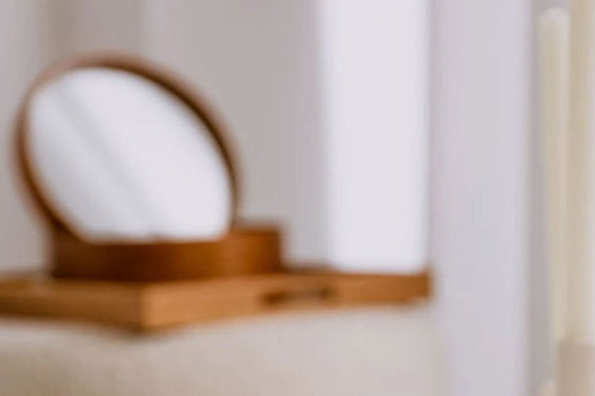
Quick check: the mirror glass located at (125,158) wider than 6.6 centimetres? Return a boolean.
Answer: True
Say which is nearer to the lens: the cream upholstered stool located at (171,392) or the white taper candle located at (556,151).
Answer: The white taper candle
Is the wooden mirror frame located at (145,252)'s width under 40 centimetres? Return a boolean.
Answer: True
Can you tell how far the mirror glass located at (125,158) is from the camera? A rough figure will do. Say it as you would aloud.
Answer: Two hundred four centimetres
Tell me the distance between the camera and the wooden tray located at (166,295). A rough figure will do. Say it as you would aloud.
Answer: One hundred eighty-two centimetres
